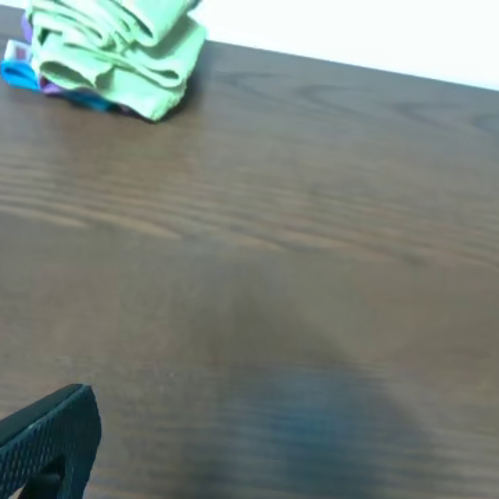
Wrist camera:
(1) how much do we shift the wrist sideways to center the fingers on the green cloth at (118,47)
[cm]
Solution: left by 14.7
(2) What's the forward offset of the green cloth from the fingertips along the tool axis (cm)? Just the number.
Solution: 32.2
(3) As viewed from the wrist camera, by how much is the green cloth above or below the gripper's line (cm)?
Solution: up by 6.0
